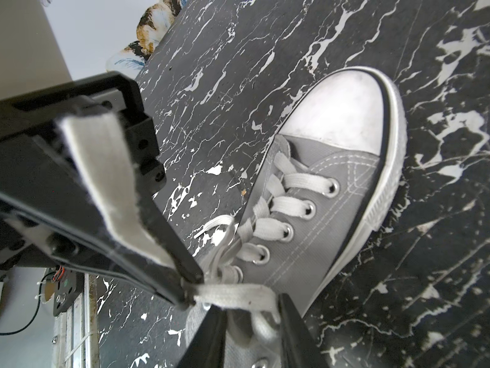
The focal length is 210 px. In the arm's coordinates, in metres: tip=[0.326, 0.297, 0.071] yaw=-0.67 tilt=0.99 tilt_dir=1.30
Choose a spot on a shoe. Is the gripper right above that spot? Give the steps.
Shoe: pixel (326, 185)
Going straight down, the gripper lands at: (263, 305)
Error right in the image ≈ 0.032 m
Error up in the image ≈ 0.053 m
Image right, in the arm's axes = (cos(yaw), sin(yaw)) = (cos(-0.67), sin(-0.67)) = (0.784, -0.621)
Image up, in the arm's axes = (-sin(yaw), cos(yaw)) = (0.621, 0.784)
Move = error right × image right + error up × image up = 0.032 × (0.784, -0.621) + 0.053 × (0.621, 0.784) = (0.058, 0.022) m
Target = tip + move = (0.326, 0.297) + (0.058, 0.022) = (0.384, 0.319) m
Distance to move = √(0.058² + 0.022²) = 0.062 m
Lined up (within 0.02 m)? 0.062 ≥ 0.02, so no
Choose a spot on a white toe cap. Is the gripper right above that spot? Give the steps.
White toe cap: pixel (338, 116)
Going straight down, the gripper lands at: (263, 305)
Error right in the image ≈ 0.044 m
Error up in the image ≈ 0.091 m
Image right, in the arm's axes = (cos(yaw), sin(yaw)) = (cos(-0.67), sin(-0.67)) = (0.784, -0.621)
Image up, in the arm's axes = (-sin(yaw), cos(yaw)) = (0.621, 0.784)
Move = error right × image right + error up × image up = 0.044 × (0.784, -0.621) + 0.091 × (0.621, 0.784) = (0.091, 0.044) m
Target = tip + move = (0.326, 0.297) + (0.091, 0.044) = (0.417, 0.341) m
Distance to move = √(0.091² + 0.044²) = 0.101 m
Lined up (within 0.02 m)? 0.101 ≥ 0.02, so no
